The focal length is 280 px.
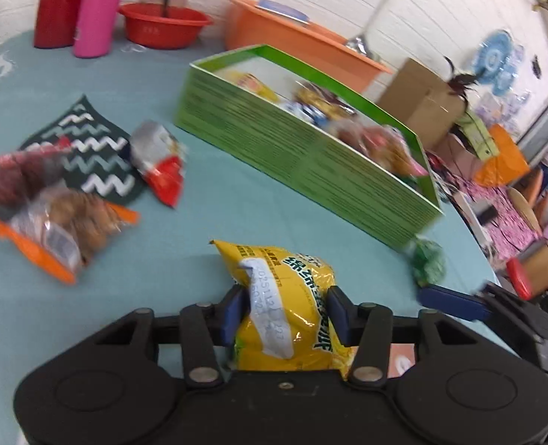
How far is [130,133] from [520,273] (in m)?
1.935

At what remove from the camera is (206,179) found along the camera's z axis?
23.3cm

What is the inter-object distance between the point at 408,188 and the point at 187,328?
0.721ft

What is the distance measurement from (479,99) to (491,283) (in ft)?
4.281

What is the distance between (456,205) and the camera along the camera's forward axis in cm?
68.5

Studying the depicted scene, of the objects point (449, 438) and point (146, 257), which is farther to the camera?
point (146, 257)

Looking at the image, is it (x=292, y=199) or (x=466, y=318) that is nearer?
(x=466, y=318)

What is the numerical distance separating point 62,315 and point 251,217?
16.0 centimetres

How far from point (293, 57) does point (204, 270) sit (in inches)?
13.58

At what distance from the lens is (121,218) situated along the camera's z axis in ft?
0.525

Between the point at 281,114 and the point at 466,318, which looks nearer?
the point at 466,318

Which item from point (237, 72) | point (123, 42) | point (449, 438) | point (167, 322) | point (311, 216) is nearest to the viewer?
point (449, 438)

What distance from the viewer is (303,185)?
0.870 ft

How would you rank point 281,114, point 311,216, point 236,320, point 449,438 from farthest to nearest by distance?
point 311,216 → point 281,114 → point 236,320 → point 449,438

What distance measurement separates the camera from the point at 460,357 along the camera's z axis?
5.7 cm

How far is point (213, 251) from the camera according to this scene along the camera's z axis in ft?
0.631

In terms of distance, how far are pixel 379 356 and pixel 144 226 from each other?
0.169 meters

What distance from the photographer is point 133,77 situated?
29.7 centimetres

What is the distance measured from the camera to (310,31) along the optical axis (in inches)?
13.46

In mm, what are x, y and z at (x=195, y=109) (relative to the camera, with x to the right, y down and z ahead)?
(-76, -108, 243)

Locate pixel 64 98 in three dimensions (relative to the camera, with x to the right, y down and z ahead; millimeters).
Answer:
(-239, -141, 224)

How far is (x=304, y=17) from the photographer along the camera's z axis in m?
0.419

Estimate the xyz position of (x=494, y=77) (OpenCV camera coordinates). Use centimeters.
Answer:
(102.6, -69.4, 85.6)
